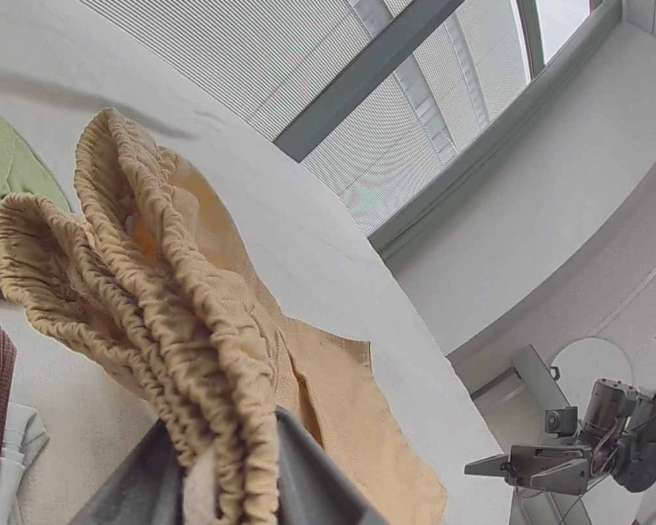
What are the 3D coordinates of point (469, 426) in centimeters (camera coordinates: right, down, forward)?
(39.0, 42.5, 85.7)

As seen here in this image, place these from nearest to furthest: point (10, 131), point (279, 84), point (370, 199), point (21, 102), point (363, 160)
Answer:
point (10, 131) → point (21, 102) → point (279, 84) → point (363, 160) → point (370, 199)

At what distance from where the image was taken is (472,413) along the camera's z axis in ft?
3.33

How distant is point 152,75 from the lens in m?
0.60

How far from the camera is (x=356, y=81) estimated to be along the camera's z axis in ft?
4.57

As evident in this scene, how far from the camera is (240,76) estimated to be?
1.15 meters

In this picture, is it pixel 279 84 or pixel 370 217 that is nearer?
pixel 279 84

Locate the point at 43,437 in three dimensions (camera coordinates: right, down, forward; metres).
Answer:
(-0.124, 0.088, 0.110)

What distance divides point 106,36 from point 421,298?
2.13 metres

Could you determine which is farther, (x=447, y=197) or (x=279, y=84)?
(x=447, y=197)

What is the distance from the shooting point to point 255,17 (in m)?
1.00

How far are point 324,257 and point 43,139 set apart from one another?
22.15 inches

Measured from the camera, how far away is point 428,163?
207.4cm

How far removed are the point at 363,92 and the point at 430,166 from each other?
86.0 centimetres

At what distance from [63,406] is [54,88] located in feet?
1.14

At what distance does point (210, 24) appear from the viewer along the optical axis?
0.93 m

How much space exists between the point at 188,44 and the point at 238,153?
1.974ft

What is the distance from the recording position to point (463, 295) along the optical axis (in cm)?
211.7

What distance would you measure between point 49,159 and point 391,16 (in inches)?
62.42

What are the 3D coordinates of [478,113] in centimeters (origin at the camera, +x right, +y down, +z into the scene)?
(97.2, -87.9, 198.6)

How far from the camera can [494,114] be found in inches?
81.83

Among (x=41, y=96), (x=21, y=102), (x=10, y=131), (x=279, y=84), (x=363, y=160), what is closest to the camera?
(x=10, y=131)

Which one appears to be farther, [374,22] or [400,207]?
[400,207]
